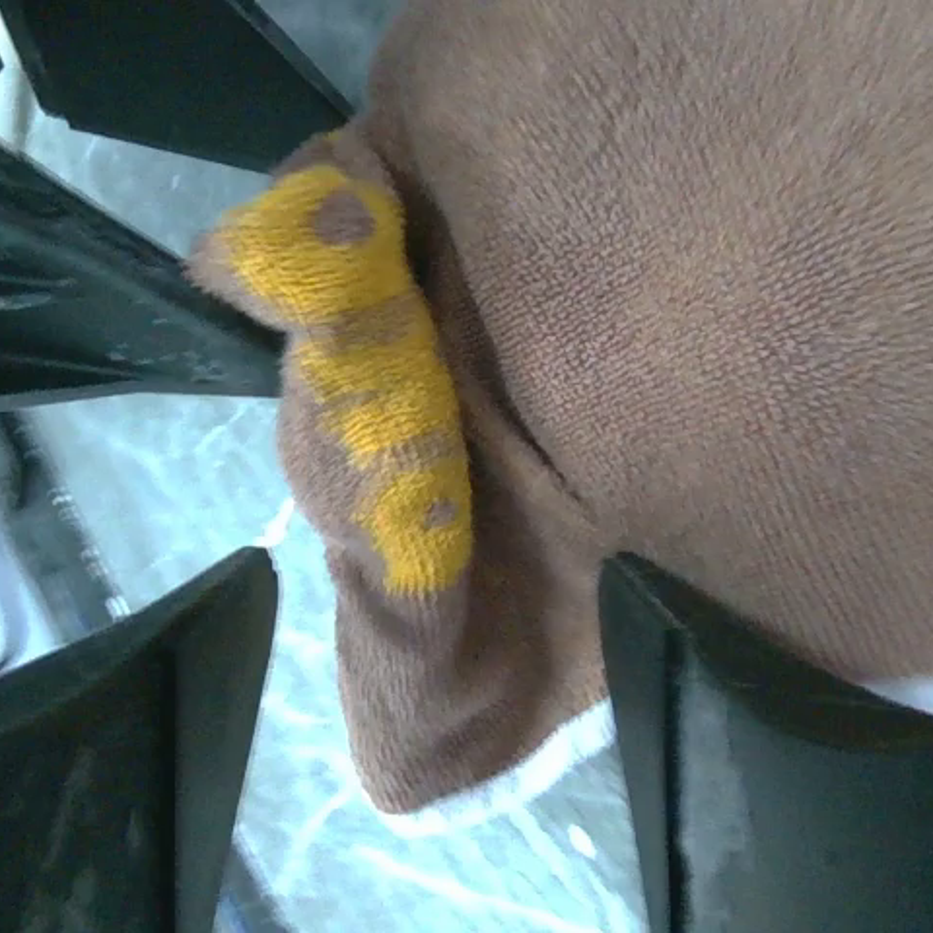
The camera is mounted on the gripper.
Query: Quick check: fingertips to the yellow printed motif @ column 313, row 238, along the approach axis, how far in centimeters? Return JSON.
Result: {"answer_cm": 2.2}
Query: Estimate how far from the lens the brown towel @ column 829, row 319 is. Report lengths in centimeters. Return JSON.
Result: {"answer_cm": 11.7}
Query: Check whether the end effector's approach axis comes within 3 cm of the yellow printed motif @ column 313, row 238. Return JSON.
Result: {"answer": false}
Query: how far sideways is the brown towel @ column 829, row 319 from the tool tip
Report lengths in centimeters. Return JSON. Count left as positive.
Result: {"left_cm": -5.6}
